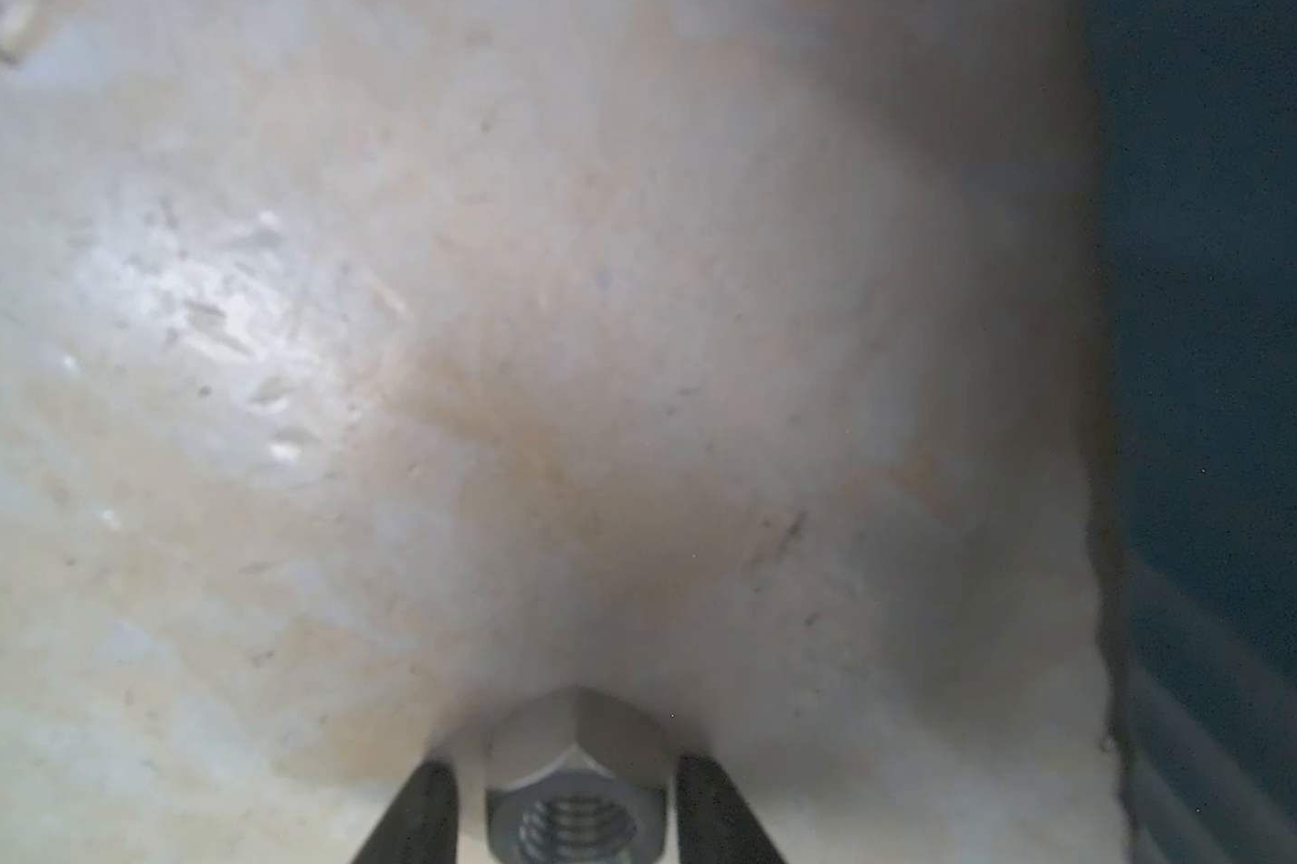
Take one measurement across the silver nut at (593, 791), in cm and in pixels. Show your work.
Actual span: about 2.5 cm
Edges: (486, 788), (665, 794)
Span in the image = sqrt((665 - 486)^2 + (794 - 788)^2) = 179 px
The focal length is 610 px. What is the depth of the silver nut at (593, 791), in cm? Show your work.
Distance from the camera = focal length * actual span / span in the image = 610 * 2.5 / 179 = 8.5 cm
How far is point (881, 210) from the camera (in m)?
0.062
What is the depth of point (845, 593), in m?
0.081
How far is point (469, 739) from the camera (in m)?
0.091
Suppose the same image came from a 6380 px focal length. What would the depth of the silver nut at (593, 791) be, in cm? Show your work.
Distance from the camera = focal length * actual span / span in the image = 6380 * 2.5 / 179 = 89.1 cm
